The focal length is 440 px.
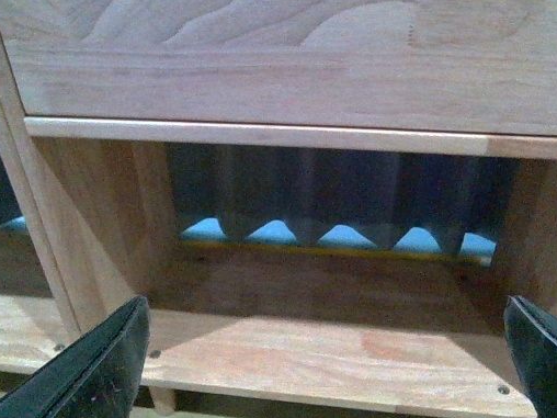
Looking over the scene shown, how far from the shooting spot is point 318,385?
546 millimetres

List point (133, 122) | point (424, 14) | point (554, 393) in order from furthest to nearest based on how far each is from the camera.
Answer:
point (133, 122)
point (424, 14)
point (554, 393)

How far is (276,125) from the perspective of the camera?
356 mm

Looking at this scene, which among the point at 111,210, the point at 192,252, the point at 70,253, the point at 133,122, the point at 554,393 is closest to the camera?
the point at 554,393

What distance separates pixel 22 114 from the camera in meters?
0.393

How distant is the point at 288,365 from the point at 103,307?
0.804 ft

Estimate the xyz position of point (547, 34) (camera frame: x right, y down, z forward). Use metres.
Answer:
(0.185, -0.120, 0.295)

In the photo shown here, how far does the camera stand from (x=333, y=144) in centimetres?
35.3

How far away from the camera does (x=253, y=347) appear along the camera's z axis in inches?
23.63

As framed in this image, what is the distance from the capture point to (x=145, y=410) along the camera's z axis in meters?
0.712

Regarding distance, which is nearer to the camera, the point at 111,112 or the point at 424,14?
the point at 424,14

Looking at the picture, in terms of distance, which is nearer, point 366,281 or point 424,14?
point 424,14

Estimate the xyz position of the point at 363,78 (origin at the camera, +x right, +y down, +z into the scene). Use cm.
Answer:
(6.4, -9.8, 32.7)

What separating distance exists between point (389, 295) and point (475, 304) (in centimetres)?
13.4

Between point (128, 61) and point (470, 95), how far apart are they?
0.265 metres

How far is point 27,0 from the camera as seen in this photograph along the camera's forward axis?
1.111 ft

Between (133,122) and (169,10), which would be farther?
(133,122)

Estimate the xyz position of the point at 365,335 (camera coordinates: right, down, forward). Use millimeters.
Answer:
(124, 180, 617)

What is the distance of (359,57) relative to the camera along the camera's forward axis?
0.319m

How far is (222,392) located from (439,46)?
46.8 cm

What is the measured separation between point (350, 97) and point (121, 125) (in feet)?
0.636

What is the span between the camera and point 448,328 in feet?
2.055

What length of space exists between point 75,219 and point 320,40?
324 millimetres
